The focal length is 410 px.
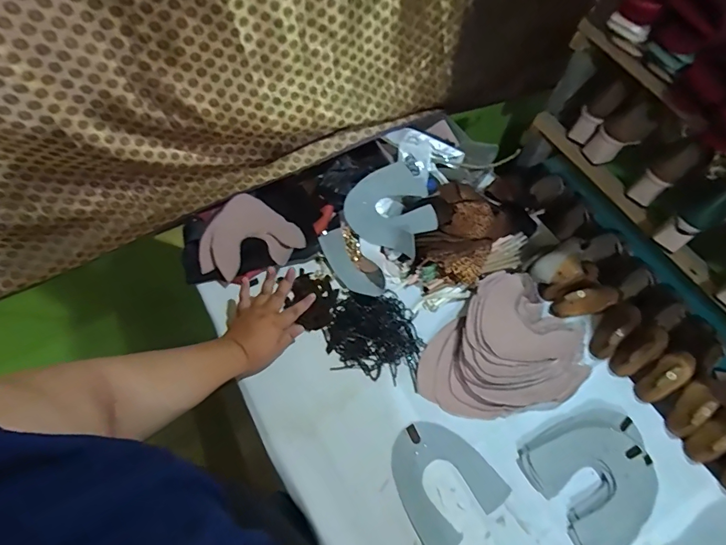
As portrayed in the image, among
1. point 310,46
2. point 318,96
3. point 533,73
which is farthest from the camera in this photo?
point 533,73

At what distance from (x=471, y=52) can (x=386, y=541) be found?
0.959 m

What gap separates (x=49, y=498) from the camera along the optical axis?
0.684 feet

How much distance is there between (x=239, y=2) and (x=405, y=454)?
0.723 meters

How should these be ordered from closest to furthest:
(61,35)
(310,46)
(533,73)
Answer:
(61,35) → (310,46) → (533,73)

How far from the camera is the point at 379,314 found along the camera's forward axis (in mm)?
729

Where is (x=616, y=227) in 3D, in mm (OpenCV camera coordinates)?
(663, -117, 1072)

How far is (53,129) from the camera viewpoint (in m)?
0.607

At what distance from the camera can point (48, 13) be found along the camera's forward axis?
0.510m

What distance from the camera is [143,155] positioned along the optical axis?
0.727 meters

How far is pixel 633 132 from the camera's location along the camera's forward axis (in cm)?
77.1

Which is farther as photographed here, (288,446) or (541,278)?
(541,278)

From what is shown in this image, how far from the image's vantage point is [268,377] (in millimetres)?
678

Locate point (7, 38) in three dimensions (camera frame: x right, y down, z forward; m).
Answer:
(-0.435, -0.287, 0.501)

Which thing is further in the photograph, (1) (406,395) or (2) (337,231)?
(2) (337,231)

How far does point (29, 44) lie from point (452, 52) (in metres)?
0.722

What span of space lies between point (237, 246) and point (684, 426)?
0.817 m

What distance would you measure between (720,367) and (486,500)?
655 mm

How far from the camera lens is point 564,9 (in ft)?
2.977

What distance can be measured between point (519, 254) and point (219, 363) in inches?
23.54

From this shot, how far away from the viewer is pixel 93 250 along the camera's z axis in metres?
0.790

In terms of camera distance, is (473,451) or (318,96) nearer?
(473,451)

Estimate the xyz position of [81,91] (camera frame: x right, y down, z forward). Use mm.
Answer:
(-410, -264, 595)
